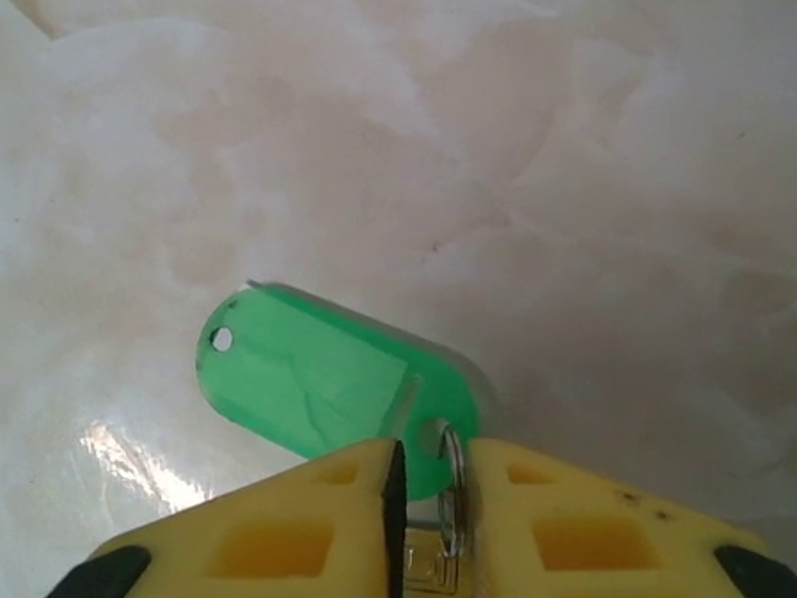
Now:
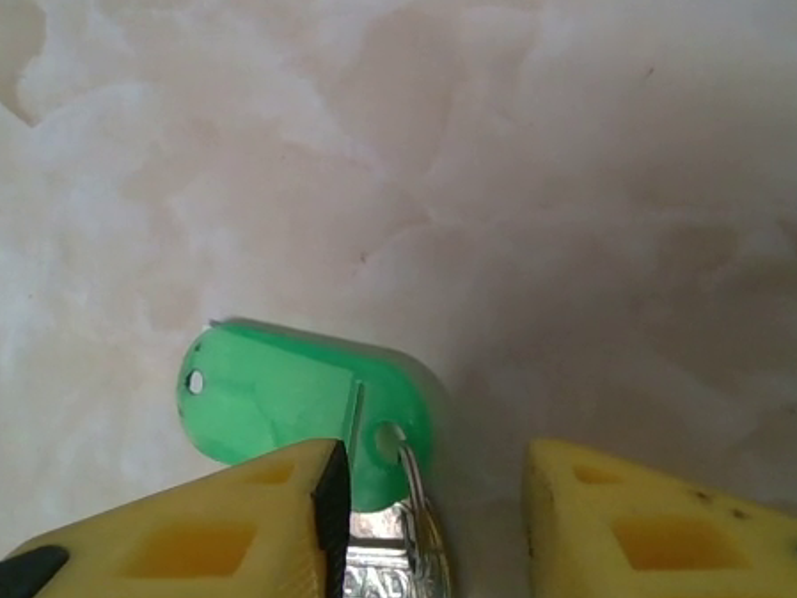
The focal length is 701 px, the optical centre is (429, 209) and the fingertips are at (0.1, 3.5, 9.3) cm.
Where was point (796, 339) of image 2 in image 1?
out of view
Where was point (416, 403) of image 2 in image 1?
[468, 401]
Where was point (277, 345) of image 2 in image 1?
[325, 320]
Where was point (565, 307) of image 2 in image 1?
[630, 328]
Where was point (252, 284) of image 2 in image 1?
[304, 253]
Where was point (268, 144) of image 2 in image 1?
[348, 118]
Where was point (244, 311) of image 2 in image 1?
[289, 278]
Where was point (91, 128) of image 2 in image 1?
[132, 57]
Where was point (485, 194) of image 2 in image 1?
[570, 211]
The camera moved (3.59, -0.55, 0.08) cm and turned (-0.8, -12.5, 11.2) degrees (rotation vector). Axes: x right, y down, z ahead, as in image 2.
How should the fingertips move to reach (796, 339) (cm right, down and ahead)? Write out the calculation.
Match in image 1: out of view, so can't triangulate
Depth by eye ≈ 8.1 cm
Right of the camera = (x - centre x) × depth / focal length = (796 - 429) × 8.1 / 701 = 4.2 cm
Down from the camera = (y - centre y) × depth / focal length = (339 - 209) × 8.1 / 701 = 1.5 cm
Offset = (right, down, depth) - fingertips = (4.2, 1.5, 8.1) - (0.1, 3.5, 9.3) = (4.1, -2.0, -1.2) cm
Is that point where the fingertips would close? no
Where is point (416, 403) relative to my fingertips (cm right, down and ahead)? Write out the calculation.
Match in image 1: (468, 401)
Lens distortion: small
Corrected for the turn = (468, 401) rotated by (0.8, 12.5, -11.2) degrees = (662, 372)
Parallax in x = 662 - 416 = 246 px
Pixels from centre = 662 - 429 = 233 px
Depth = (focal length × move right - pixels from centre × move ahead) / parallax = (701 × 3.59 - 233 × 0.08) / 246 = (2516.59 - 18.64) / 246 = 2497.95 / 246 = 10.2 cm
Right of the camera = (x - centre x) × depth / focal length = (416 - 429) × 10.2 / 701 = -0.2 cm
Down from the camera = (y - centre y) × depth / focal length = (403 - 209) × 10.2 / 701 = 2.8 cm
Offset = (right, down, depth) - fingertips = (-0.2, 2.8, 10.2) - (0.1, 3.5, 9.3) = (-0.3, -0.7, 0.9) cm
Is that point where the fingertips would close? maybe
